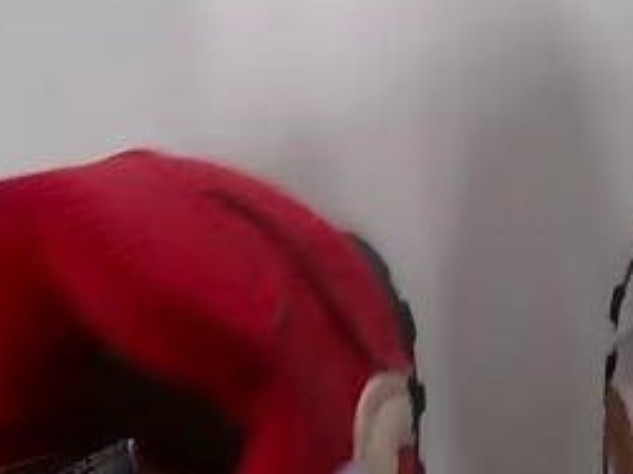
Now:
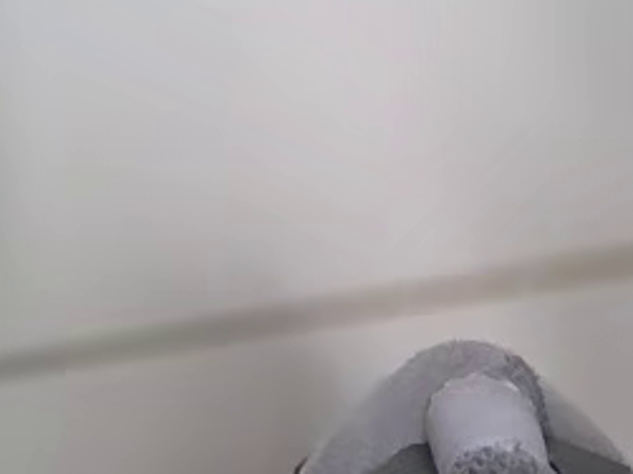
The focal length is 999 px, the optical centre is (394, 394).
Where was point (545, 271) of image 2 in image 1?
out of view
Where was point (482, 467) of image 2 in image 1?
moved
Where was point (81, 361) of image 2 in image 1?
out of view
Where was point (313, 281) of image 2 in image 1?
out of view
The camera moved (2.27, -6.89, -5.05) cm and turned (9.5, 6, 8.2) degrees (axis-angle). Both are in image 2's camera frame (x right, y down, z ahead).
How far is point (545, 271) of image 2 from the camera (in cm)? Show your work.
In image 1: out of view, so can't triangulate
Estimated depth ~ 21.6 cm
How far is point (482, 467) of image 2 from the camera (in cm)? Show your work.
In image 1: it moved, so can't triangulate
Estimated depth ~ 7.9 cm
